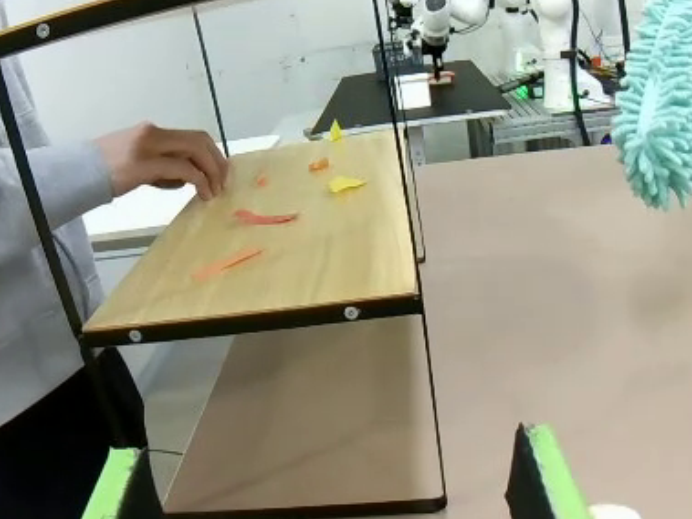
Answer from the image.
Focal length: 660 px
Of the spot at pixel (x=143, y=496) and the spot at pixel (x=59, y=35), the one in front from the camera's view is the spot at pixel (x=143, y=496).
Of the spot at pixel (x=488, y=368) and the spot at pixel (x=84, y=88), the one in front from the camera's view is the spot at pixel (x=488, y=368).
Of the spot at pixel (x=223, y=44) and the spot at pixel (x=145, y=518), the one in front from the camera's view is the spot at pixel (x=145, y=518).
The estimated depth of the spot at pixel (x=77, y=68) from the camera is 214.2 centimetres.
